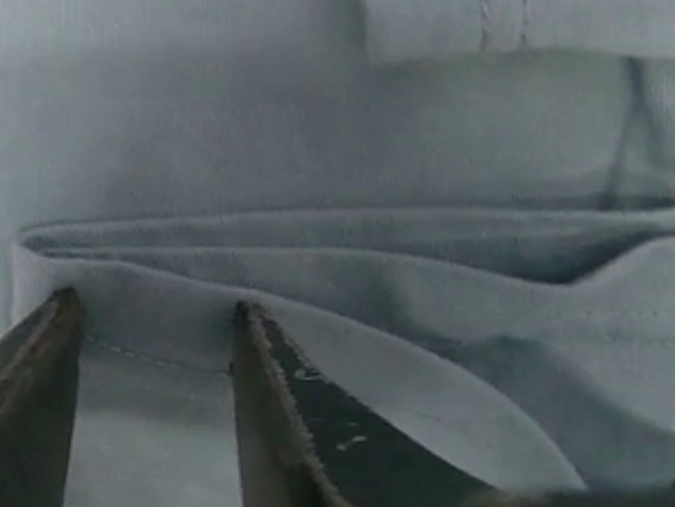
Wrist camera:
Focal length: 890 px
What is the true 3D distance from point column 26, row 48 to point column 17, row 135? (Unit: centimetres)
1.4 cm
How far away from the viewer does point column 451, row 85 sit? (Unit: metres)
0.151 m
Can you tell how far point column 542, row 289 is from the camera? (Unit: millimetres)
160 mm
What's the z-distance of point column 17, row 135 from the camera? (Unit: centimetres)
13.7 cm
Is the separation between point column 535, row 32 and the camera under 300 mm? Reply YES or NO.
YES
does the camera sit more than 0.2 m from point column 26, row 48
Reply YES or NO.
NO
